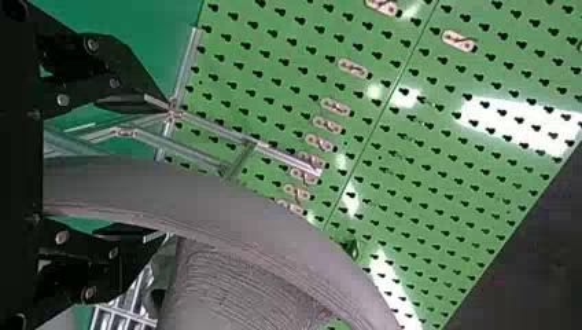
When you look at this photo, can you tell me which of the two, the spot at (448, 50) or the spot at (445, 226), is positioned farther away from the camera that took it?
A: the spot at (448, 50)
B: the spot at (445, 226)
B
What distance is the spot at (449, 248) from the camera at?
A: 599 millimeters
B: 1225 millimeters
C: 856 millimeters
C
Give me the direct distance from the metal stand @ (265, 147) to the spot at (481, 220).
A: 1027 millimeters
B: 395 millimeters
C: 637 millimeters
C
